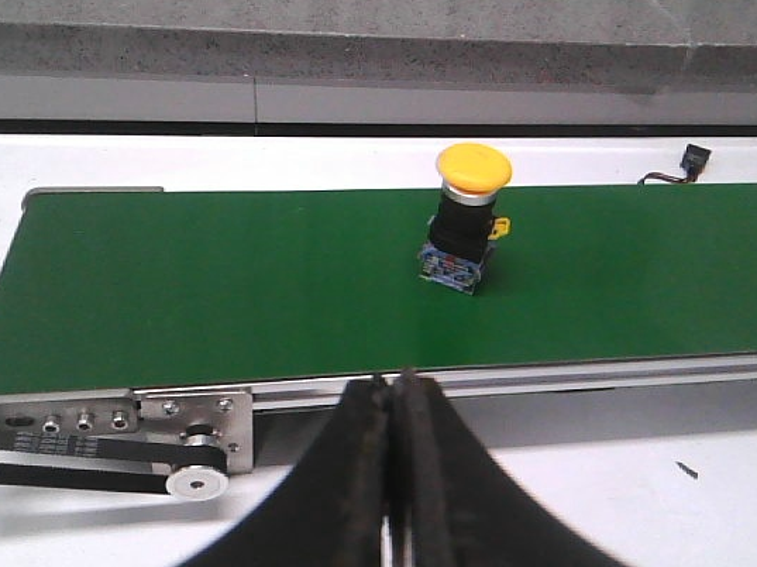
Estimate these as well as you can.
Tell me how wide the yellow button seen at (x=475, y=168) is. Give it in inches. ~1.4 inches
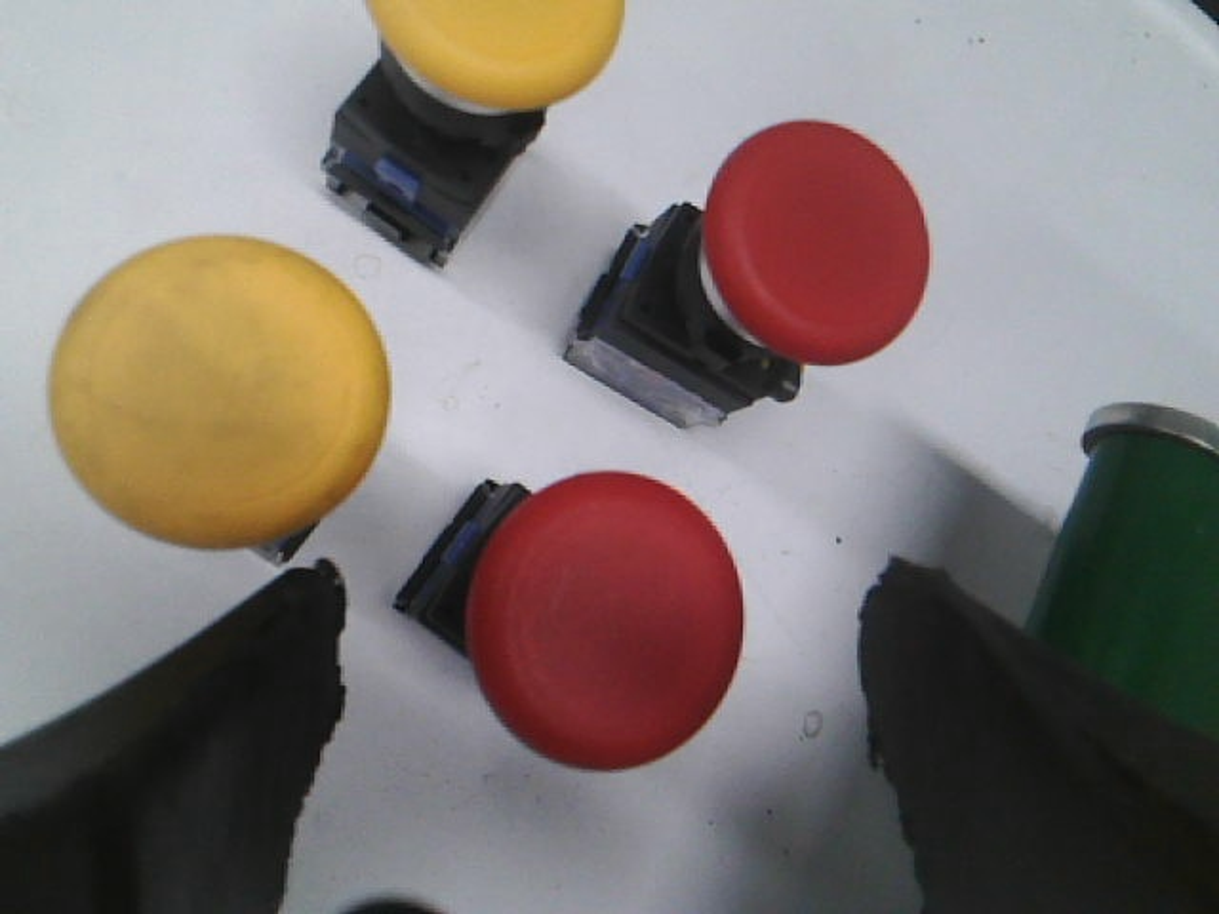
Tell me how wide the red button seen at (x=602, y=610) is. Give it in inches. ~1.5 inches
